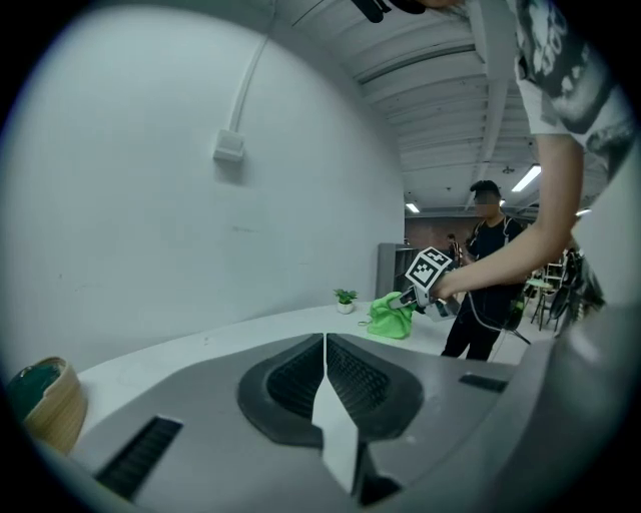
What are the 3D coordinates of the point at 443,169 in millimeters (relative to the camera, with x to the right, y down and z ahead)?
(2322, -1667, 2169)

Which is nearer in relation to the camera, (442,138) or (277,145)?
(277,145)

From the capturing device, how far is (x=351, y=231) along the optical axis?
90.1cm

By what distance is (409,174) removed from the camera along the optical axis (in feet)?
9.287

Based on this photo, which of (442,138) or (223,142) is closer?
(223,142)

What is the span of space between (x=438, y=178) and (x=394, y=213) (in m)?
2.635

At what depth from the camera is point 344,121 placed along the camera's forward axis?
0.801 m

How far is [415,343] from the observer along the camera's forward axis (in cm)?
35.3

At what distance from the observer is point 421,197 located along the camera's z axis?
3724 millimetres

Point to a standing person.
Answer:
(486, 270)

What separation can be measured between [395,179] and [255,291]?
176.9 centimetres

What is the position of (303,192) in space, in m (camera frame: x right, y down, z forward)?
(-0.075, -0.282, 0.628)

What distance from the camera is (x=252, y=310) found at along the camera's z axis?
0.496m

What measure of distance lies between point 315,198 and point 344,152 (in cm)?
42.5

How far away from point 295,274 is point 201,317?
38.0cm

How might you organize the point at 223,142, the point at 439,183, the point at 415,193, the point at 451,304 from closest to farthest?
the point at 451,304
the point at 223,142
the point at 439,183
the point at 415,193

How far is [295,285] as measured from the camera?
631mm

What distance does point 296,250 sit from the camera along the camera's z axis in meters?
0.624
